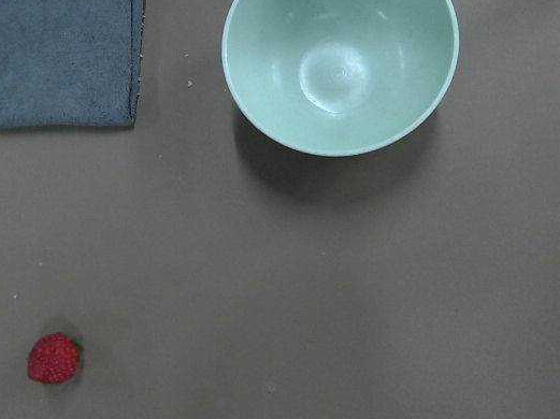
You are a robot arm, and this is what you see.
Q1. width check, the strawberry vs 0.01 m: is it wider
A1. yes

